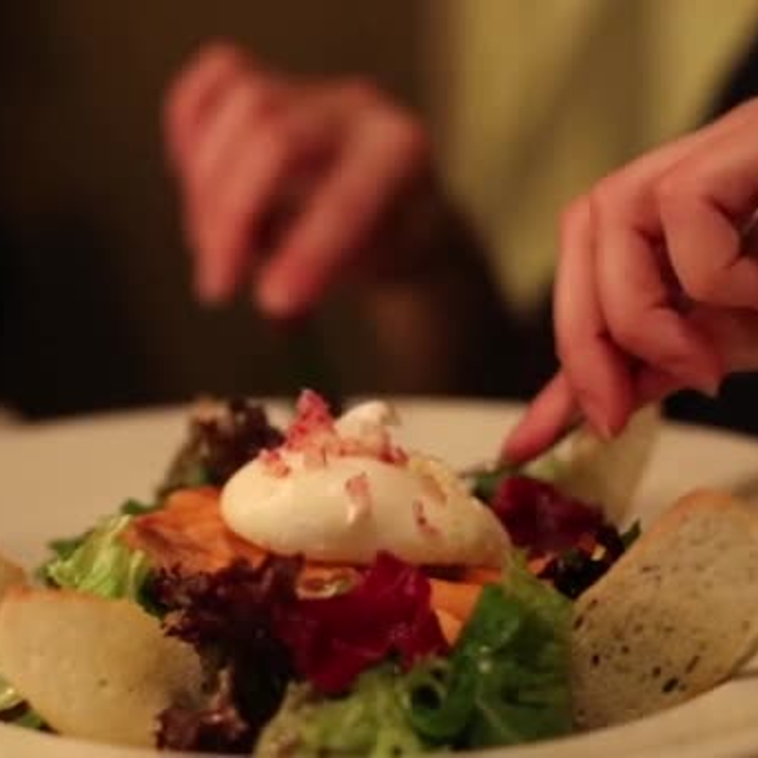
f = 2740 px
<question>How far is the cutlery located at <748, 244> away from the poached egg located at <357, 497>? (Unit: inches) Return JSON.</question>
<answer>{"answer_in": 5.5}</answer>
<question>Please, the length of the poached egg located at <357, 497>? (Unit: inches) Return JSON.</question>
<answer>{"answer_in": 3.2}</answer>
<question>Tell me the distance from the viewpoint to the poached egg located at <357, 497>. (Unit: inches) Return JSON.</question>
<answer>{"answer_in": 32.2}</answer>
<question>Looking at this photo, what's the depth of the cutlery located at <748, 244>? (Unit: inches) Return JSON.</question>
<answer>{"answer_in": 32.4}</answer>
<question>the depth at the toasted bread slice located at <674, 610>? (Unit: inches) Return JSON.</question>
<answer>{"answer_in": 31.0}</answer>
